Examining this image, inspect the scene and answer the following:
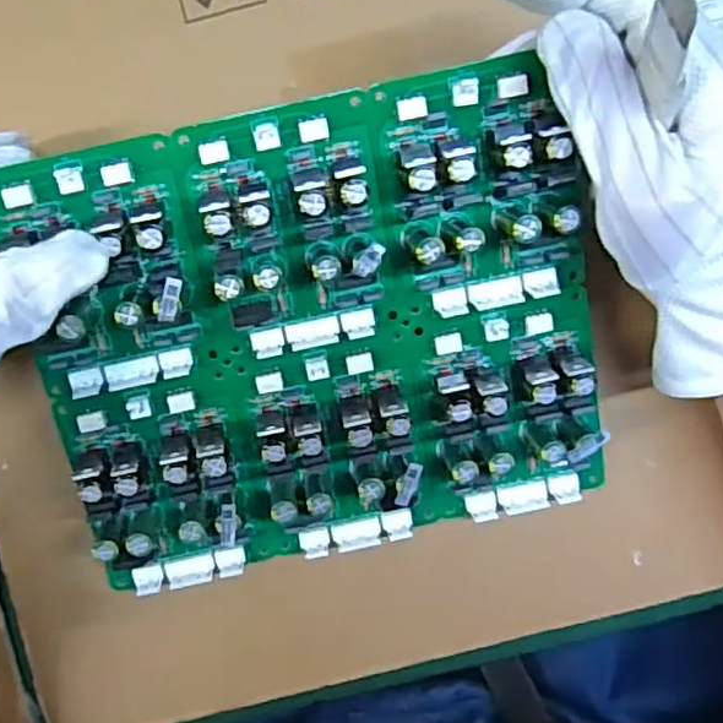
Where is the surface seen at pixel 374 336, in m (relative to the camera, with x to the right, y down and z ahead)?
(0.004, -0.010, 0.284)

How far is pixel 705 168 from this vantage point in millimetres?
228

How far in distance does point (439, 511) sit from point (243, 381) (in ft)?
0.33

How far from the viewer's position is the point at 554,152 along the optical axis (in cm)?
25.2

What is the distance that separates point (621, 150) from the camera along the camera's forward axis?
233 millimetres

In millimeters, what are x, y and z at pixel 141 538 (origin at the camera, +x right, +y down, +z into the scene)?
(-85, 67, 281)

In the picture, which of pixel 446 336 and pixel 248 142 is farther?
pixel 446 336

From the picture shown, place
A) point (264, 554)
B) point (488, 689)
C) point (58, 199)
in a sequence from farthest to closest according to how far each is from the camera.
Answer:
point (488, 689)
point (264, 554)
point (58, 199)

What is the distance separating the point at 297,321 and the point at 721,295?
0.14 metres

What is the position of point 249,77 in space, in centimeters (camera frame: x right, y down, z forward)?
(-4.7, -11.9, 30.1)

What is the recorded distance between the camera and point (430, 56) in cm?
30.5

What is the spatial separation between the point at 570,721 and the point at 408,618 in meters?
0.13

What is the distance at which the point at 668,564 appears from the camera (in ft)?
1.12

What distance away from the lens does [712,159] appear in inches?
8.96

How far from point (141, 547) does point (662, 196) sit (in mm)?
217

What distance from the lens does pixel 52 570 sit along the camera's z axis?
1.018 ft

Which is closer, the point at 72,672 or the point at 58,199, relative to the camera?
the point at 58,199

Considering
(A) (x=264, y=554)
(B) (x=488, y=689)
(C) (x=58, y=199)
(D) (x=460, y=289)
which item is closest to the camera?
(C) (x=58, y=199)

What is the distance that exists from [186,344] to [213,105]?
10.2 cm

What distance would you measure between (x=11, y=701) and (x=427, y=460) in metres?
0.20

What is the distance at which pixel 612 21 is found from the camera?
0.23 m

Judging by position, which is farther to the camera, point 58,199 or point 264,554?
point 264,554

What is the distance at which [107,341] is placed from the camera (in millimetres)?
271
